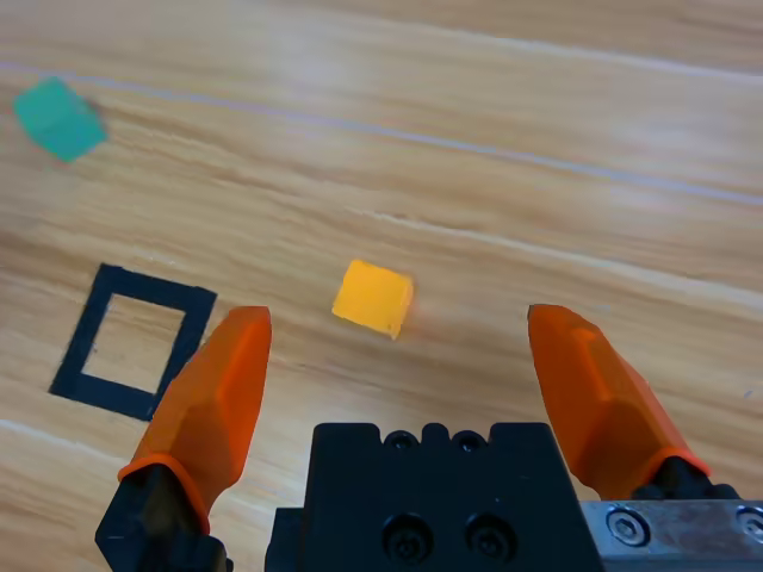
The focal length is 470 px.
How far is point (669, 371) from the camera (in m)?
0.300
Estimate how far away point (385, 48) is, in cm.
37.9
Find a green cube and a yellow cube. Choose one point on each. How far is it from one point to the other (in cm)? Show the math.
Green cube: pixel (56, 118), depth ≈ 35.1 cm
Yellow cube: pixel (373, 297), depth ≈ 29.2 cm
Gap in the image plane ≈ 27.7 cm
Depth gap = 35.1 − 29.2 = 5.9 cm
Total distance = √(gap in the image plane² + depth gap²) = √(27.7² + 5.9²) = 28.3 cm
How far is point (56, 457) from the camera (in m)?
0.329
